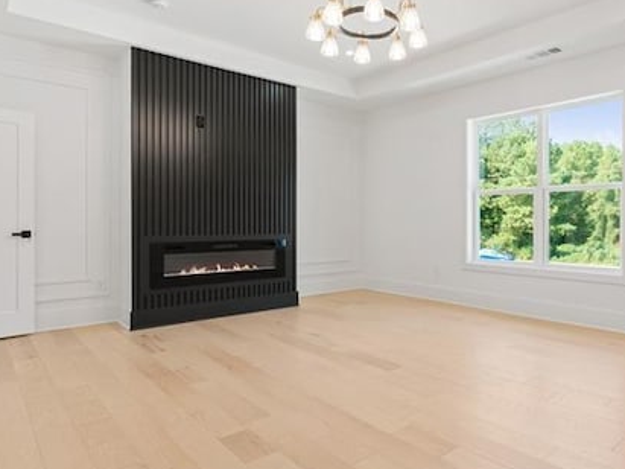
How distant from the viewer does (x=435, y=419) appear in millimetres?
2376

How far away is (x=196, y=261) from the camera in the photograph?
17.4 ft

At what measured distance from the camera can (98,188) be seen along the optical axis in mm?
5157

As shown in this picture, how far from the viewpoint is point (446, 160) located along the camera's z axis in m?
5.85

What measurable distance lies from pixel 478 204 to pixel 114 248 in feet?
14.2

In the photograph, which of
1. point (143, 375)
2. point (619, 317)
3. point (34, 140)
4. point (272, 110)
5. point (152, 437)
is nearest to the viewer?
point (152, 437)

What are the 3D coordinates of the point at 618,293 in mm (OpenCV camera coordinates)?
(3074, 591, 4053)

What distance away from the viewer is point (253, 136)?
18.5ft

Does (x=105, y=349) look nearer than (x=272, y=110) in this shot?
Yes

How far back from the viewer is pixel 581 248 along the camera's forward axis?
4477 mm

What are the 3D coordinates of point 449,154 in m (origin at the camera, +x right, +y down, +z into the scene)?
(1.88, -1.09, 5.81)

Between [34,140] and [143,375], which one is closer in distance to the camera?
[143,375]

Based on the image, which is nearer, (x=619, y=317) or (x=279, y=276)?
(x=619, y=317)

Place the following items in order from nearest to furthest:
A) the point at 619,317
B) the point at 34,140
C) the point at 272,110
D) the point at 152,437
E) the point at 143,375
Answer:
the point at 152,437
the point at 143,375
the point at 619,317
the point at 34,140
the point at 272,110

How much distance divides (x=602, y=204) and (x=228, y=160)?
4228 millimetres

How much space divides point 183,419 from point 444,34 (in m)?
4.27

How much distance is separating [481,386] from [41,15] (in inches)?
186

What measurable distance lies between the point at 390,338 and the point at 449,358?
29.7 inches

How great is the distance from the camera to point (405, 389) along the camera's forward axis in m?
2.84

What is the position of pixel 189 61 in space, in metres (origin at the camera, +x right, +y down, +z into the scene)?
(-1.30, -1.89, 5.12)

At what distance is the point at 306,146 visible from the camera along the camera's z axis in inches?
260

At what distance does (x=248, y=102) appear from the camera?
5587mm

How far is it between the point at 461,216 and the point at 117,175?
407 centimetres
